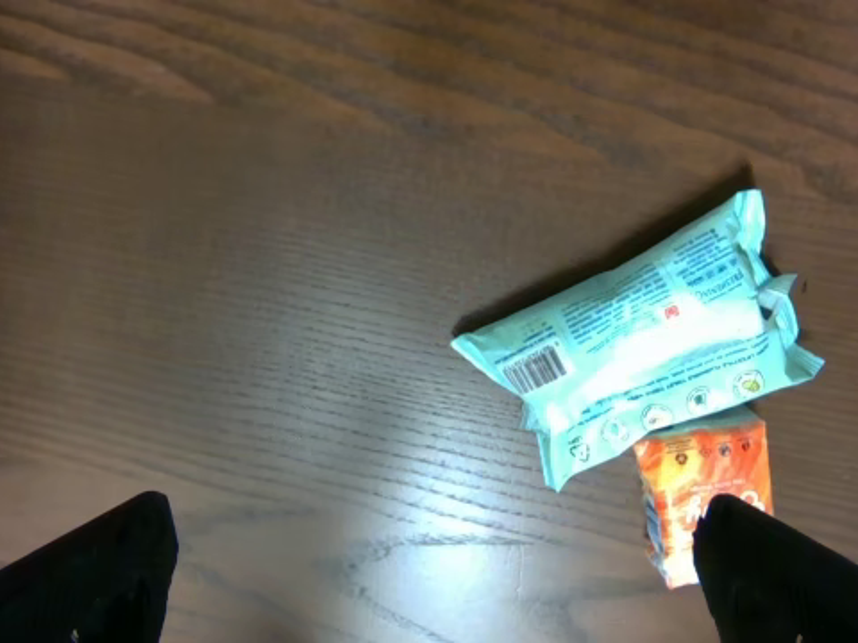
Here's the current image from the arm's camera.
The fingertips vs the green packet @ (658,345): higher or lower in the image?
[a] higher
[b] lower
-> [b]
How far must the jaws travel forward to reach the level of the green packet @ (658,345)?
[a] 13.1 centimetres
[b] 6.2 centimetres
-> [a]
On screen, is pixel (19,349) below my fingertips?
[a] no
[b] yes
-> [a]
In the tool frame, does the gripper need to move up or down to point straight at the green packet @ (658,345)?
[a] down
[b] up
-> [a]
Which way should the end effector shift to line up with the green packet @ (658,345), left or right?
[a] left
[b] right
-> [b]
